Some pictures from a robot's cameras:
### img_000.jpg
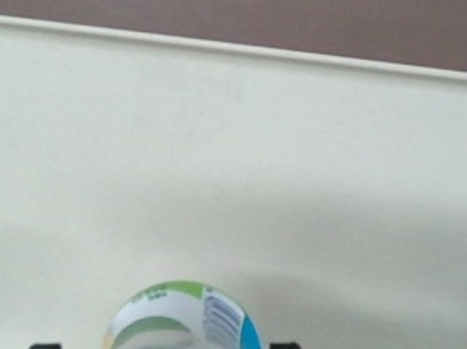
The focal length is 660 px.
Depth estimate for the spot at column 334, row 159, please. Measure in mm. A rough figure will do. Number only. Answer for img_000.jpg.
310
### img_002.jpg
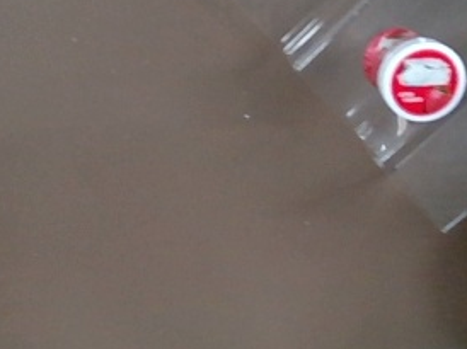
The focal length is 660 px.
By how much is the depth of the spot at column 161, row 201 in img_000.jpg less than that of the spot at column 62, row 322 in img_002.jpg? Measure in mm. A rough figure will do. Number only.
382
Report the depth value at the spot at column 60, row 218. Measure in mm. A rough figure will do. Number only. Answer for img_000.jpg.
320
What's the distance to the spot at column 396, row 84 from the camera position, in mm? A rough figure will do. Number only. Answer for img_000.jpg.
303
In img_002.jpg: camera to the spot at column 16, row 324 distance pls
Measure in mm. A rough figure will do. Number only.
700
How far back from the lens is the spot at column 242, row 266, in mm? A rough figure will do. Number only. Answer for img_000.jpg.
319
